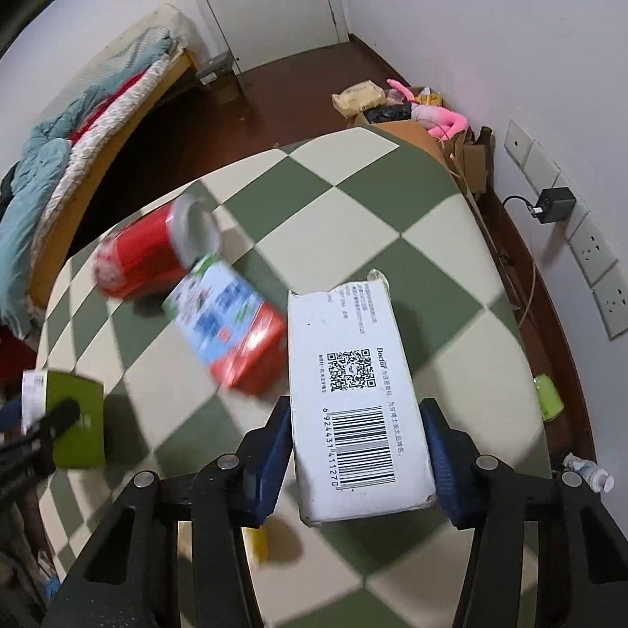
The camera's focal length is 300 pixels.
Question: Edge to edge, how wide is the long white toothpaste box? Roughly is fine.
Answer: 4 cm

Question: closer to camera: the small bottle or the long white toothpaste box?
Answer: the long white toothpaste box

